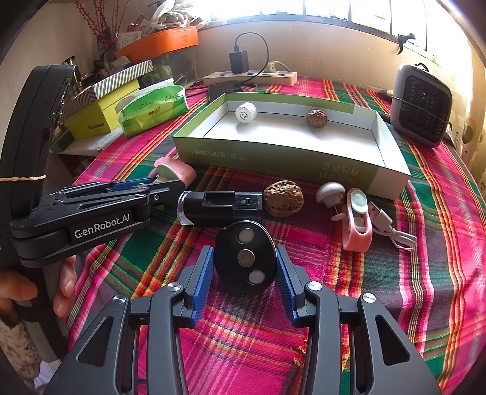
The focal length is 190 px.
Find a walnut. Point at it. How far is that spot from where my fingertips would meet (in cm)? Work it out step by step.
Where the fingertips would meet: at (243, 255), depth: about 12.9 cm
Walnut: at (284, 198), depth: about 12.9 cm
Ahead = object depth - fingertip depth = 12.9 - 12.9 = 0.0 cm
Right of the fingertips: about 2.9 cm
Down from the fingertips: about -4.0 cm
Total distance = sqrt(ahead^2 + right^2 + down^2) = sqrt(0.0^2 + 2.9^2 + (-4.0)^2) = 4.9 cm
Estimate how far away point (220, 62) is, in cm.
51.2
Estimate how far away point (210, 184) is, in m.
0.18
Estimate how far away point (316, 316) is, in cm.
5.9
